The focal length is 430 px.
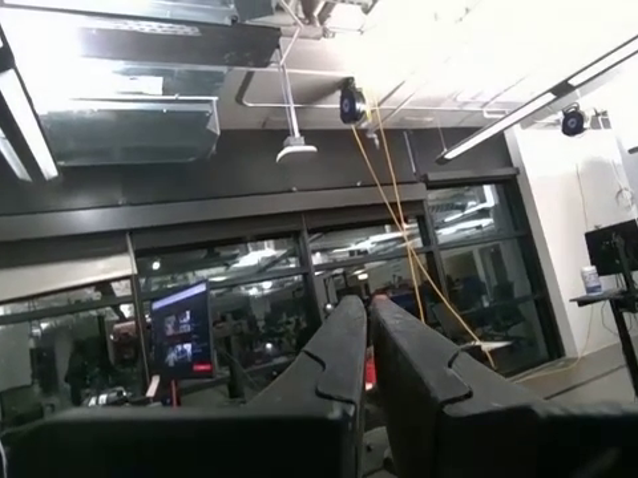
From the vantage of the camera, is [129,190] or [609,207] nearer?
[129,190]

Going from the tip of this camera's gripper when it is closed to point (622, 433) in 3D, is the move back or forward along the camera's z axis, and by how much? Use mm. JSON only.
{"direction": "back", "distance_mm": 75}

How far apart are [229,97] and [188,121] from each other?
0.664 m

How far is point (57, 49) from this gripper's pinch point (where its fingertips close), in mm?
2418

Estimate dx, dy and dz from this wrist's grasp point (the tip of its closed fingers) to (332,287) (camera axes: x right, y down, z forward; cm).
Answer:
(12.8, 45.7, 413.1)

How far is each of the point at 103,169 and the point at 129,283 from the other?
3.064 feet

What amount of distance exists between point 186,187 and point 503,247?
376.7cm

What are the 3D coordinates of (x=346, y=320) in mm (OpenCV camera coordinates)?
(6, 17, 88)

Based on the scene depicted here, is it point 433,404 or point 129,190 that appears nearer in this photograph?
point 433,404

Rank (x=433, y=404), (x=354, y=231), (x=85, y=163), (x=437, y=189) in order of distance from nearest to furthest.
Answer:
(x=433, y=404), (x=85, y=163), (x=354, y=231), (x=437, y=189)

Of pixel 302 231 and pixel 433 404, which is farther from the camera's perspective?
pixel 302 231

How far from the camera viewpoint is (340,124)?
444.7 centimetres

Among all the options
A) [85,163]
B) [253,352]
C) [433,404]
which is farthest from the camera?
[253,352]

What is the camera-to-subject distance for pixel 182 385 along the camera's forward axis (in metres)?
1.537

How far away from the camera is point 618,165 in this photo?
5.252 meters

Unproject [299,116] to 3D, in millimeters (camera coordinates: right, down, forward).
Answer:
(-178, -1162, 4069)

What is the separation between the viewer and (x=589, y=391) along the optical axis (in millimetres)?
3883

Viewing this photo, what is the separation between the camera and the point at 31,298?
3.238 m

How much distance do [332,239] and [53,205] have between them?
2.409m

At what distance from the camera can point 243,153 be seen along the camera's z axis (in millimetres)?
3936

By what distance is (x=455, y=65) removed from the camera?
12.168 feet

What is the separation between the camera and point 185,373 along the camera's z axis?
1502 millimetres

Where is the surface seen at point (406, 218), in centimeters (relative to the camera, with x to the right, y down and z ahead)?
(96.7, -22.9, 473.6)

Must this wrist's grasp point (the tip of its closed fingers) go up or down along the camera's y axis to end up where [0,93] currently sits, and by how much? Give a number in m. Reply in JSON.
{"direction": "up", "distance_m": 0.551}

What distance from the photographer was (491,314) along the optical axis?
494.3 cm

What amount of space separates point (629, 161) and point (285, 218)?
4.330 meters

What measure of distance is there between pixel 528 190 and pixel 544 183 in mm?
212
